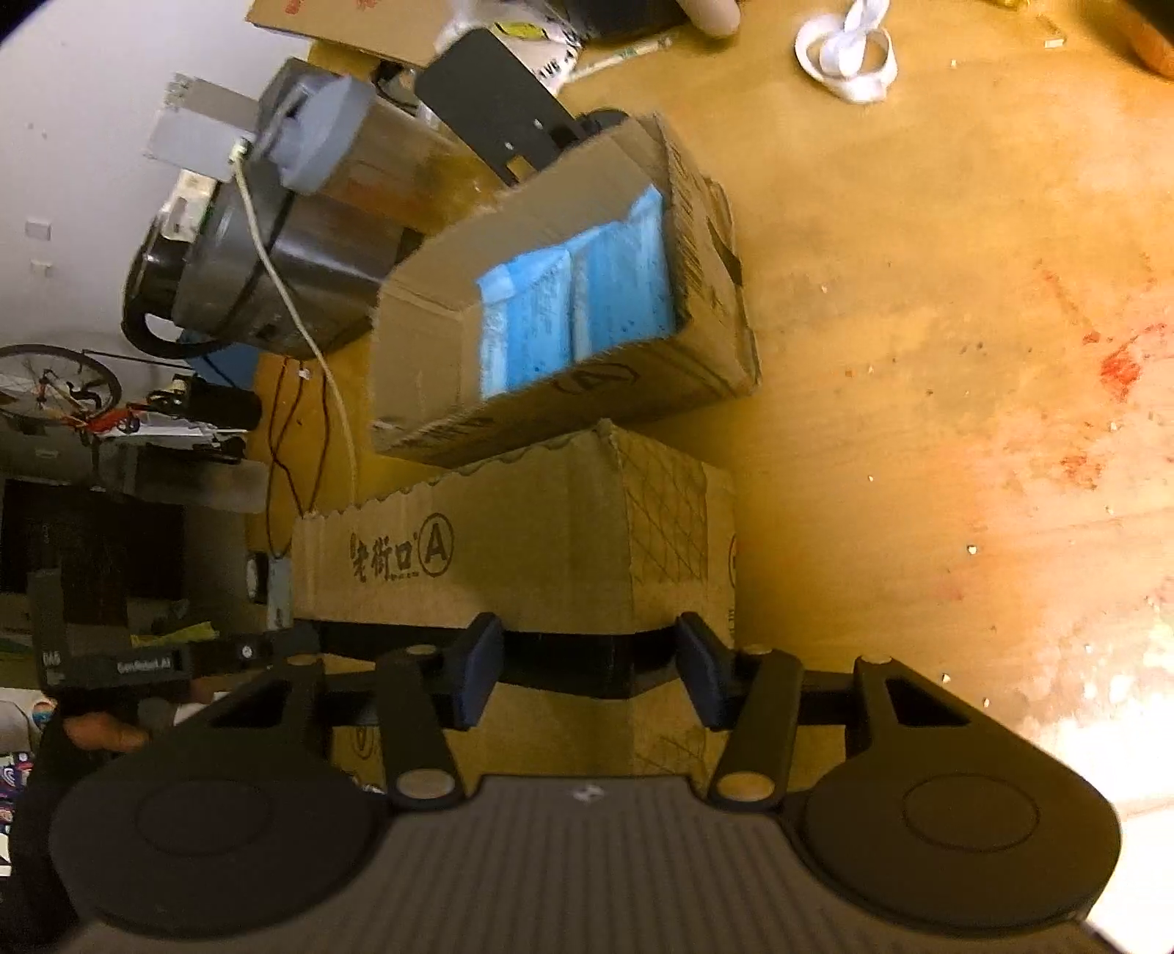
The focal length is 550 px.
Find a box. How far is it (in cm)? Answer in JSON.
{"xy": [605, 531], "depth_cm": 13.2}
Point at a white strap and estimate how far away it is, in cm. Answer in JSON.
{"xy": [853, 87], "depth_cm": 21.3}
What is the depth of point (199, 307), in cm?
36.3
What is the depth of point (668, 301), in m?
0.26
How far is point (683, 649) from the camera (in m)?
0.12
